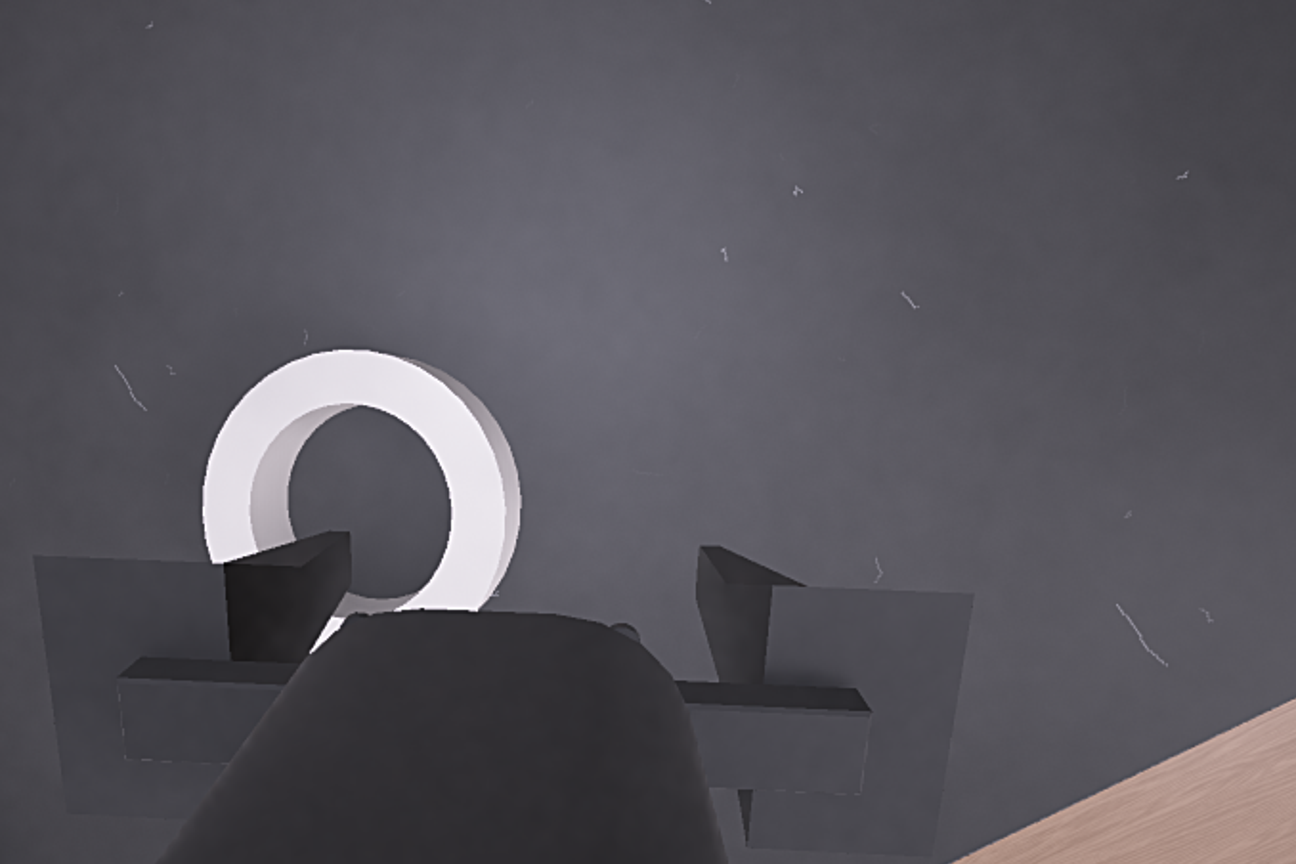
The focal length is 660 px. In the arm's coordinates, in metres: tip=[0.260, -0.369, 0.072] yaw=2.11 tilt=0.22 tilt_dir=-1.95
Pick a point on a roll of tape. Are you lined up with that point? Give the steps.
Roll of tape: at (398, 388)
Where the gripper would land: (582, 497)
Gap right in the picture ≈ -0.063 m
Gap up in the picture ≈ 0.037 m
Picture right, in the arm's axes = (cos(yaw), sin(yaw)) = (cos(2.11), sin(2.11)) = (-0.513, 0.858)
Picture up, in the arm's axes = (-sin(yaw), cos(yaw)) = (-0.858, -0.513)
Move = gap right * picture right + gap up * picture up = -0.063 * (-0.513, 0.858) + 0.037 * (-0.858, -0.513) = (0.001, -0.073) m
Target = tip + move = (0.260, -0.369) + (0.001, -0.073) = (0.261, -0.442) m
Length of the move = sqrt(0.001^2 + (-0.073)^2) = 0.073 m
Lined up (within 0.02 m)? 0.073 >= 0.02, so no
